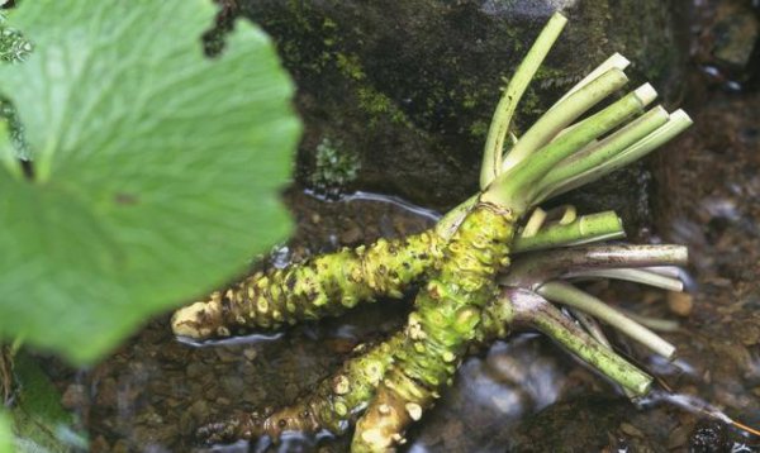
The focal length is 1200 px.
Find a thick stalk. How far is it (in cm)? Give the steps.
Pixel: (589, 262)
Edges: (499, 279), (685, 249)
Size in the image = sqrt((685 - 499)^2 + (279 - 249)^2) = 188 px
Physical size: about 8.4 cm
Depth = focal length * physical size / size in the image = 1200 * 8.4 / 188 = 53.6 cm
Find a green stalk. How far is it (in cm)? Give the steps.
Pixel: (514, 98)
Edges: (480, 187), (555, 13)
Size in the image = sqrt((555 - 480)^2 + (187 - 13)^2) = 189 px
Physical size: about 8.3 cm
Depth = focal length * physical size / size in the image = 1200 * 8.3 / 189 = 52.7 cm
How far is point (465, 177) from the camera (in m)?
0.585
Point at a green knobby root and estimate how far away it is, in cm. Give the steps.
Pixel: (355, 280)
Edges: (172, 322), (613, 215)
Size in the image = sqrt((613 - 172)^2 + (322 - 215)^2) = 454 px
Physical size: about 20.0 cm
Depth = focal length * physical size / size in the image = 1200 * 20.0 / 454 = 52.9 cm
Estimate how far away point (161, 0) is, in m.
0.394
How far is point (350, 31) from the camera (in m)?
0.567
